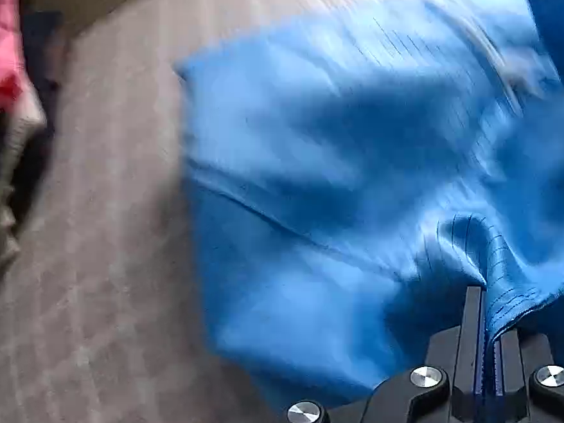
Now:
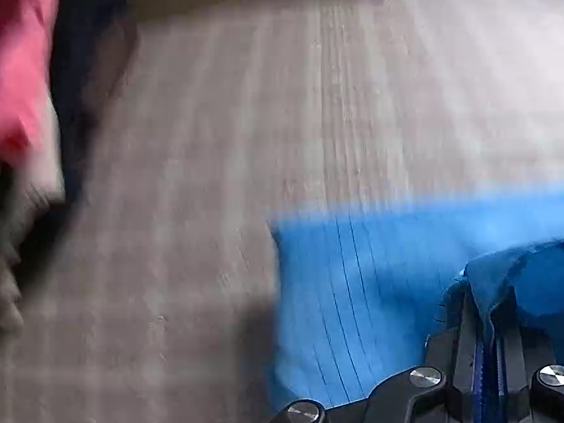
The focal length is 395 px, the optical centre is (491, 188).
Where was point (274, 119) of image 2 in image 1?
[182, 43]
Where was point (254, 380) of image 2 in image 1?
[182, 186]
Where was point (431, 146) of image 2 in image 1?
[290, 18]
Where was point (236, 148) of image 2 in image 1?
[158, 68]
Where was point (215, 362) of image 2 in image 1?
[157, 189]
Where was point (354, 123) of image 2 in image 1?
[236, 24]
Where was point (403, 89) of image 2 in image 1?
out of view
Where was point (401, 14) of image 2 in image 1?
out of view
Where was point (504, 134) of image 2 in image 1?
out of view
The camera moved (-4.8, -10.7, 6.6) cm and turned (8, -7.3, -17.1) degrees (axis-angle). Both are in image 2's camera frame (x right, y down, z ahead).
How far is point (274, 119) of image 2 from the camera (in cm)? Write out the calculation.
Match in image 1: (182, 43)
Lens distortion: too large to triangulate
Estimated depth: about 21.3 cm
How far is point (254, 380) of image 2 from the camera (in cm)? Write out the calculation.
Match in image 1: (182, 186)
Lens distortion: too large to triangulate
Estimated depth: about 13.2 cm
